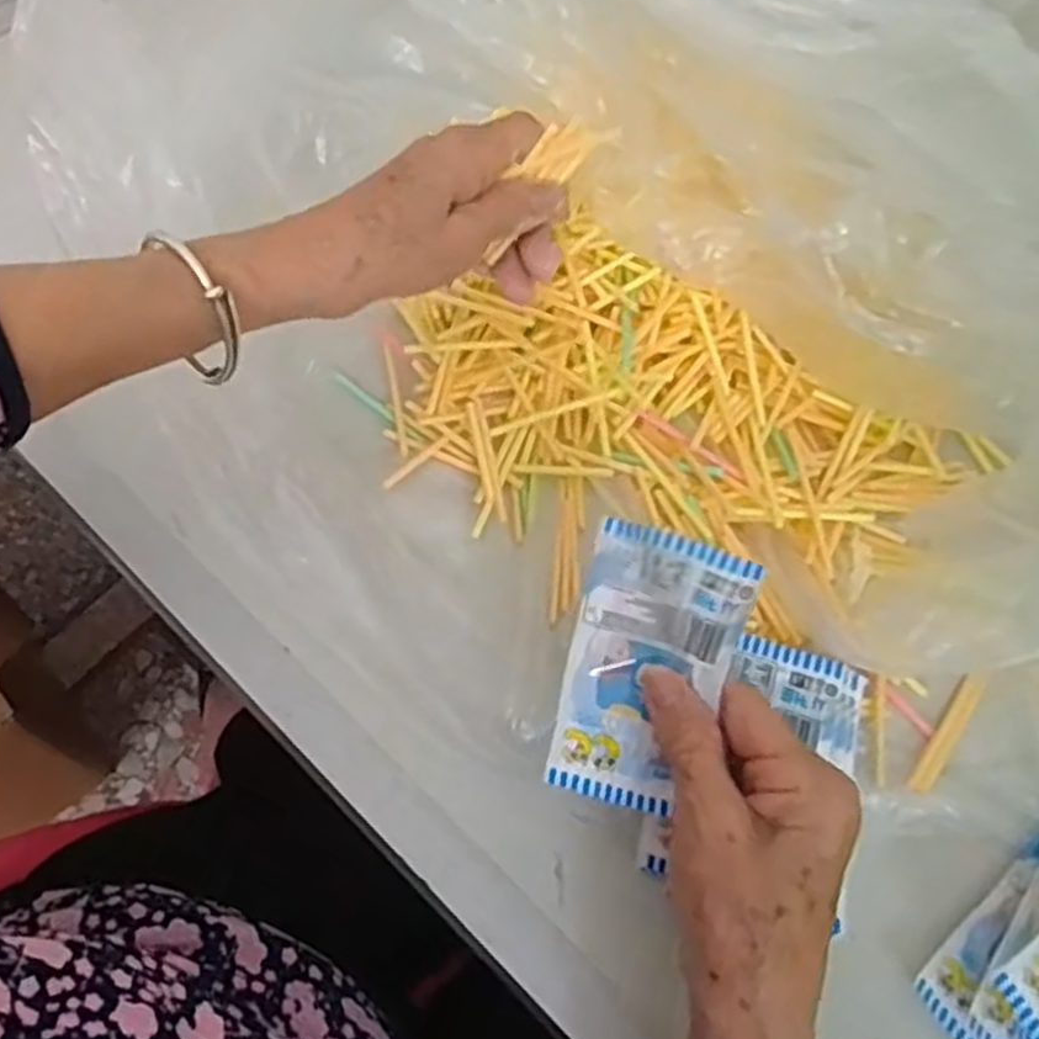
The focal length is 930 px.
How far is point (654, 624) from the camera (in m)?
0.336
